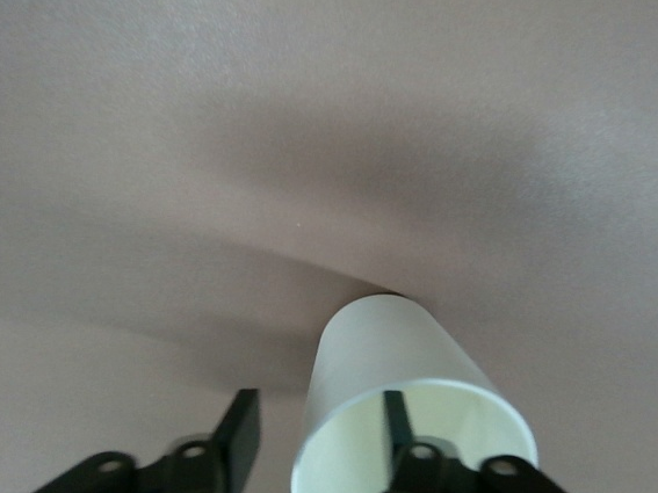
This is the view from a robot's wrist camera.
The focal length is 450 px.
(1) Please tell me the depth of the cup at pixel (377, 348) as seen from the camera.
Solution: I'd estimate 154 millimeters.
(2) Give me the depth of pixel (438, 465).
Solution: I'd say 110 millimeters.
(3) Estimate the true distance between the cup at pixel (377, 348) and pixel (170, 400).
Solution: About 123 millimeters, straight-line.
